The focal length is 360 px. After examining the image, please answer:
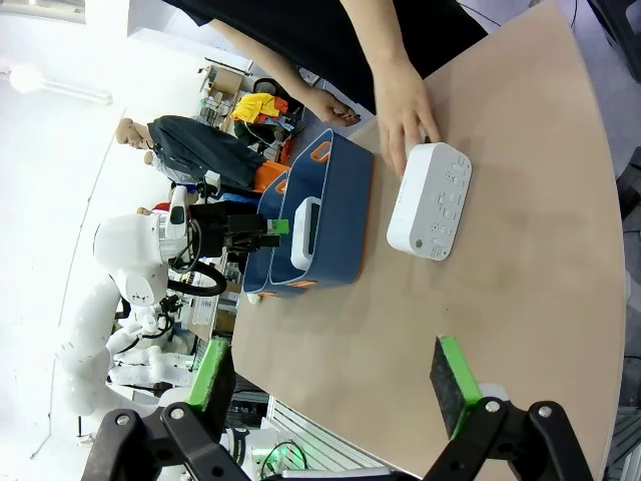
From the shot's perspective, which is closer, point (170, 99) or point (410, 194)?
point (410, 194)

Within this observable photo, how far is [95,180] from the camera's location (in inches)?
147.83

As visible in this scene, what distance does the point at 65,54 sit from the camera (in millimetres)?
3010

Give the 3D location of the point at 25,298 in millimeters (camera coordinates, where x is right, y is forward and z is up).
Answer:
(-3384, 3128, -578)

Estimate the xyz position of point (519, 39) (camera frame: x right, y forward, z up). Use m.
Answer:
(0.267, 0.380, 0.281)

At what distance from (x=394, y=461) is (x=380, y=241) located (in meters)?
0.331

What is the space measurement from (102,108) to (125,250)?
453.5 cm

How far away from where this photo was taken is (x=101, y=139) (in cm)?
381.4

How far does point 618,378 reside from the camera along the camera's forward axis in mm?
207

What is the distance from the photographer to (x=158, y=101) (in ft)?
13.349

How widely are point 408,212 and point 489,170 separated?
0.115 metres

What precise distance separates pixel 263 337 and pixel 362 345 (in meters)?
0.463

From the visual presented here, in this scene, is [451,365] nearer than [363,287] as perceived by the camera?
Yes

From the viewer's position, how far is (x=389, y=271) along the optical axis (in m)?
0.531

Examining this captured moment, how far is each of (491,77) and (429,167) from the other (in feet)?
0.591

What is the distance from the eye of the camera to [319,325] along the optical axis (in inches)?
26.56

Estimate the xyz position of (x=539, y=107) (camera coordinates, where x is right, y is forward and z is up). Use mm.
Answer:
(250, 341, 160)

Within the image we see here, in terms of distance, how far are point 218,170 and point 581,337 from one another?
1987 millimetres

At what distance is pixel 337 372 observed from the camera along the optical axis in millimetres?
580

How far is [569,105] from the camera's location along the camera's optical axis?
30.3 cm

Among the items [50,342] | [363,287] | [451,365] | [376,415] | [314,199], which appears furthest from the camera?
[50,342]

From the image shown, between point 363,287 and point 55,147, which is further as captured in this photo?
point 55,147

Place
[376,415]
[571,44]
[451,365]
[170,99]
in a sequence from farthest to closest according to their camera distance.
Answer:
[170,99]
[376,415]
[571,44]
[451,365]
